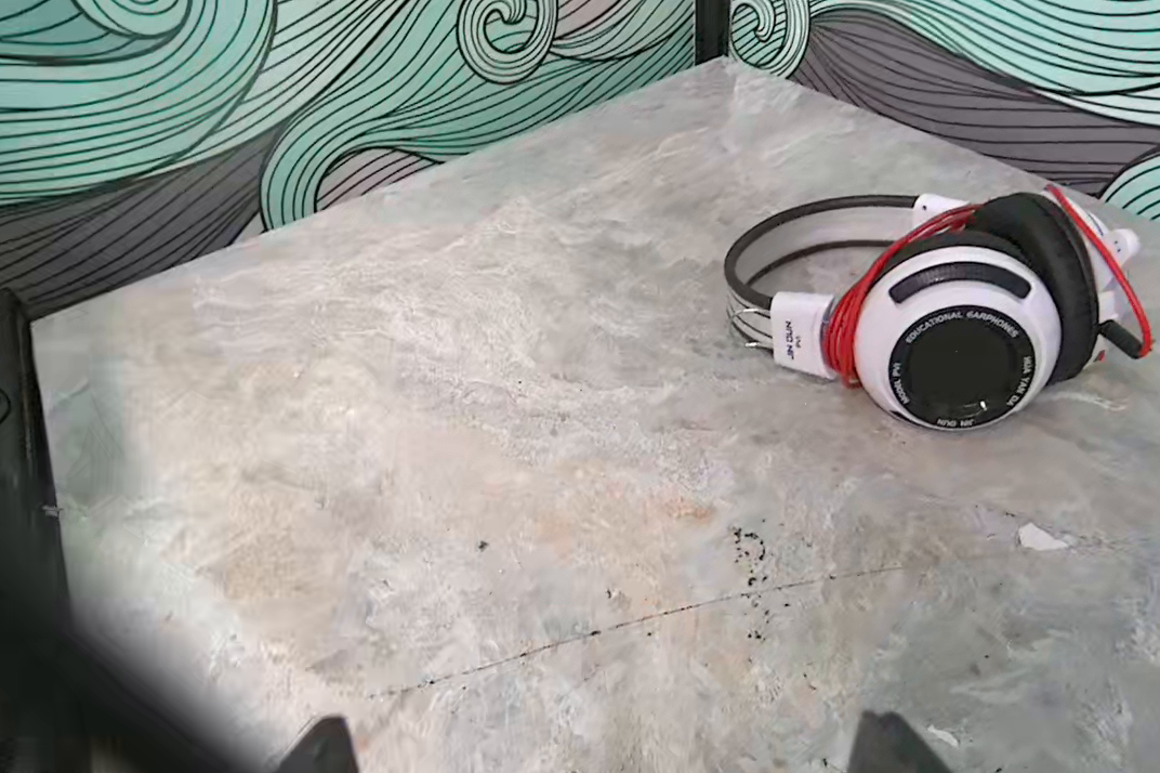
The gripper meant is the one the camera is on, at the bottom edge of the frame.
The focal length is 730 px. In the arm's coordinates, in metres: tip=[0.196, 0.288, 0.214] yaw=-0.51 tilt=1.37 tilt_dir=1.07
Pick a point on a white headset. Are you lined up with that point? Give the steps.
White headset: at (964, 326)
Going straight down, the gripper lands: below the image
Offset right in the image ~ 0.173 m
Offset up in the image ~ 0.236 m
Image right, in the arm's axes = (cos(yaw), sin(yaw)) = (cos(-0.51), sin(-0.51)) = (0.873, -0.488)
Image up, in the arm's axes = (-sin(yaw), cos(yaw)) = (0.488, 0.873)
Move = offset right * image right + offset up * image up = 0.173 * (0.873, -0.488) + 0.236 * (0.488, 0.873) = (0.266, 0.122) m
Target = tip + move = (0.196, 0.288) + (0.266, 0.122) = (0.462, 0.410) m
Distance to move = sqrt(0.266**2 + 0.122**2) = 0.293 m
Lined up (within 0.02 m)? 0.293 >= 0.02, so no
